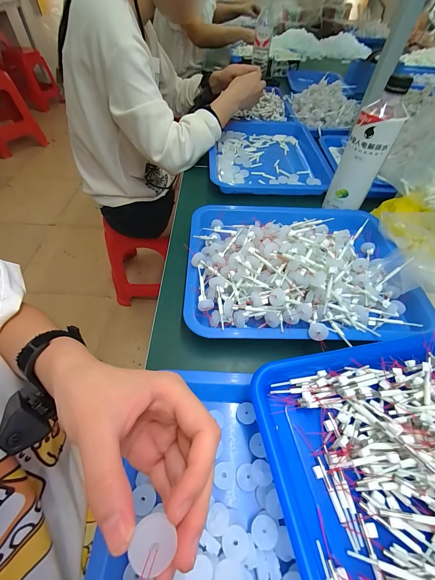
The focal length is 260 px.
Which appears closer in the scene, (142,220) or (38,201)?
(142,220)

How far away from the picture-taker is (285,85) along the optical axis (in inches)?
46.09

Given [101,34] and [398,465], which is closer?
[398,465]

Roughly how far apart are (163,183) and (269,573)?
93.7 cm

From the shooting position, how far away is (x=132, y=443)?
17.3 cm

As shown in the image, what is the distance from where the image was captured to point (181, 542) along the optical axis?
0.118m

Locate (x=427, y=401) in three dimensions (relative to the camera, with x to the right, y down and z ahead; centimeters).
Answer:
(19.9, 10.6, 24.8)

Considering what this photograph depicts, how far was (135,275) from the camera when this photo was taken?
1.412 meters

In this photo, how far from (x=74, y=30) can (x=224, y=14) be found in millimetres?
1719

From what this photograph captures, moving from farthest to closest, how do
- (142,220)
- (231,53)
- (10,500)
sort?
(231,53), (142,220), (10,500)

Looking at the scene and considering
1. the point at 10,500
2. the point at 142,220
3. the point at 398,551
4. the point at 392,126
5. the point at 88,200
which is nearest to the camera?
the point at 398,551

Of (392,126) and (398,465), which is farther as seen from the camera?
(392,126)

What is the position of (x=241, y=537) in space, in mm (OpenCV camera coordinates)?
(19, 197, 207)

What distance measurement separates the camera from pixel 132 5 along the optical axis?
524 millimetres

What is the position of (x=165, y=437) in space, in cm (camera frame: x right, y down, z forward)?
(-3.3, 9.4, 16.7)

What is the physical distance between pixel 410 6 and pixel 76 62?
26.93 inches

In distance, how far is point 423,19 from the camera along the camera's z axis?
1352 millimetres

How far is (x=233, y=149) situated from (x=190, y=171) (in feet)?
0.446

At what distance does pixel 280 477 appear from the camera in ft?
0.675

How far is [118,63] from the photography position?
47.8 cm

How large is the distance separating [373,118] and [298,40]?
5.164 feet

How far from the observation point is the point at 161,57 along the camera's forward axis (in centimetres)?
76.1

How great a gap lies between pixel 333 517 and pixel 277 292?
21.1 cm
